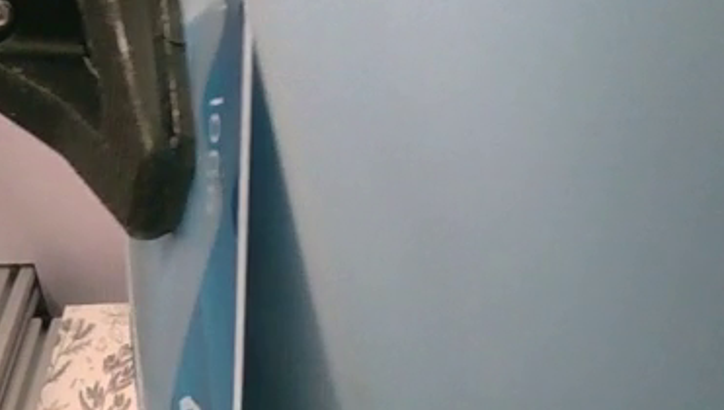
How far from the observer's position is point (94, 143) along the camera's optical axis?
0.108 m

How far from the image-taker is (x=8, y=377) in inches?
22.26

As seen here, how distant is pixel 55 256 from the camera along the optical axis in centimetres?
64.9

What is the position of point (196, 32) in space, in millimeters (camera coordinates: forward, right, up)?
(94, -19, 19)

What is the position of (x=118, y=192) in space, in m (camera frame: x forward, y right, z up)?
(0.098, -0.029, 0.002)

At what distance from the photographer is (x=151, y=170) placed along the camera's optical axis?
3.58 inches

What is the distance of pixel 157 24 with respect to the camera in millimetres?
95

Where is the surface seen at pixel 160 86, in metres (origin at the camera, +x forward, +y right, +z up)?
(0.092, -0.022, 0.013)

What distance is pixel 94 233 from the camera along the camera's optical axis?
0.640m

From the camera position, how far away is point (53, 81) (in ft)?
0.425

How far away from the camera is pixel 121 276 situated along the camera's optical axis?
0.664m

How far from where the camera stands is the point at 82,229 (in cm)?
63.8
